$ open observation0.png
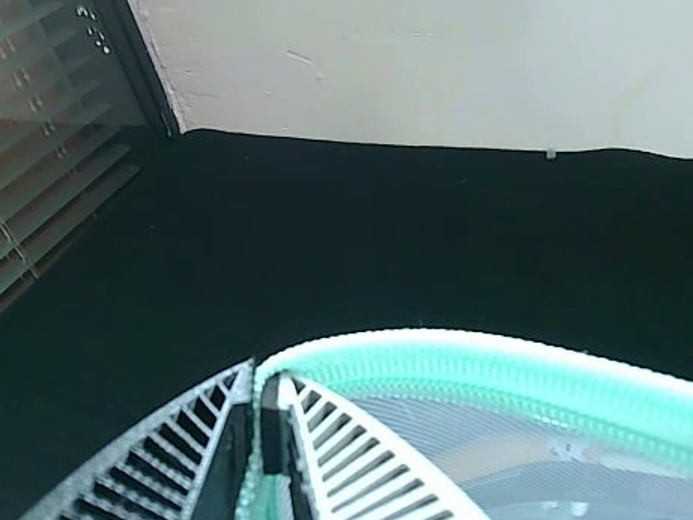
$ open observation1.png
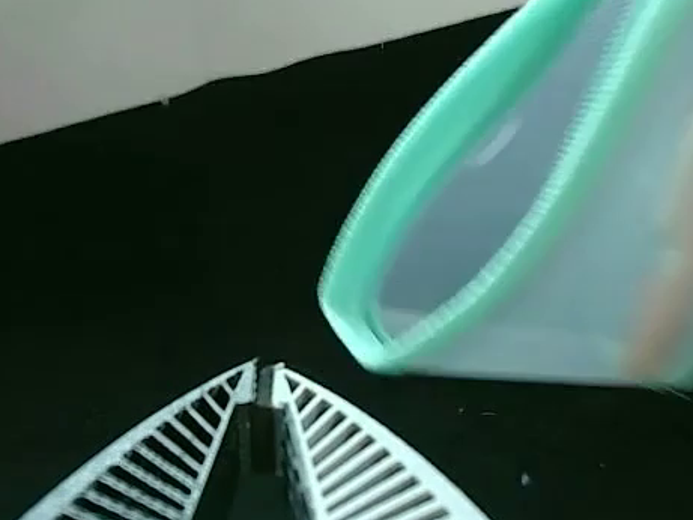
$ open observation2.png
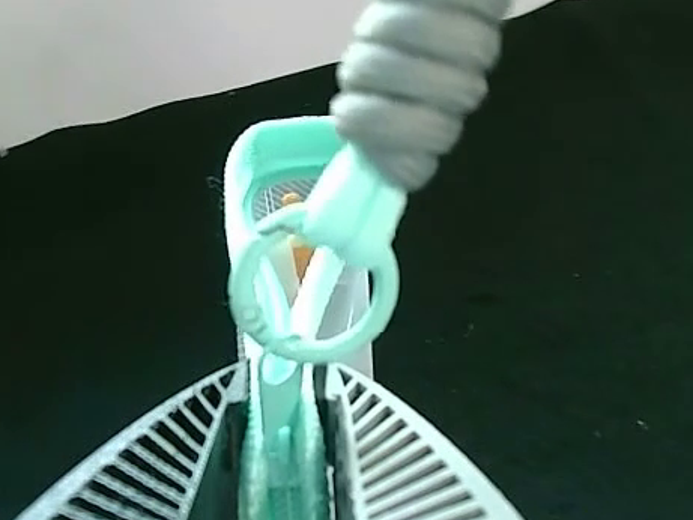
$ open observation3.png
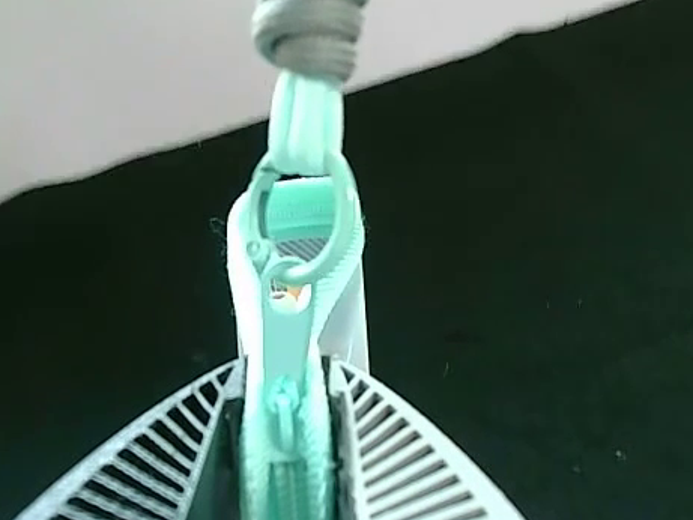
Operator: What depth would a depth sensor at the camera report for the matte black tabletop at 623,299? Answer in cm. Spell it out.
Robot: Thirty-five centimetres
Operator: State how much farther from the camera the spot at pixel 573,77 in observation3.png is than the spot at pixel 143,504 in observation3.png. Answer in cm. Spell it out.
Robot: Thirty-three centimetres
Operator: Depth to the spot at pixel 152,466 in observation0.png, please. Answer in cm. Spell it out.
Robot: Ten centimetres
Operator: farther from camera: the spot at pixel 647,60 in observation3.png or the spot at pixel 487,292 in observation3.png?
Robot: The spot at pixel 647,60 in observation3.png
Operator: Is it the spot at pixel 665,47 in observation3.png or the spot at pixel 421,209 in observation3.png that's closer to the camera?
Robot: The spot at pixel 421,209 in observation3.png
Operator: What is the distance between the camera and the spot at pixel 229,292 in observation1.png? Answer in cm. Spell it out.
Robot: Thirty-nine centimetres
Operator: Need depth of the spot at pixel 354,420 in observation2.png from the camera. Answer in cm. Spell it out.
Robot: Eleven centimetres
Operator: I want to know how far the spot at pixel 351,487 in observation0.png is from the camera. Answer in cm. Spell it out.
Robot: Ten centimetres
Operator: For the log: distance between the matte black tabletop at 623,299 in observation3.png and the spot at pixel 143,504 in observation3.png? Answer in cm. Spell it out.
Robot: Thirty-one centimetres
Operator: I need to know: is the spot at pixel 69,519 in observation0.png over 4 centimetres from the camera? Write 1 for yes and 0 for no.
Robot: 1
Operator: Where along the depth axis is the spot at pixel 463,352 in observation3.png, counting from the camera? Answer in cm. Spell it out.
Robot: Thirty-four centimetres
